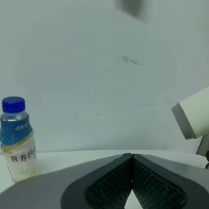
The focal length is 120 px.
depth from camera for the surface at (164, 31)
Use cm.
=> 40.4 cm.
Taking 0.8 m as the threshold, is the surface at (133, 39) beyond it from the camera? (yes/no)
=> No.
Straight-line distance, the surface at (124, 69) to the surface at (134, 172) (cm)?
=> 34.2 cm.
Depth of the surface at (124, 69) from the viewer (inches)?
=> 15.4 in.
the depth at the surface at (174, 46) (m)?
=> 0.446 m.
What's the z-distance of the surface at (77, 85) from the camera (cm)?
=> 35.0 cm.
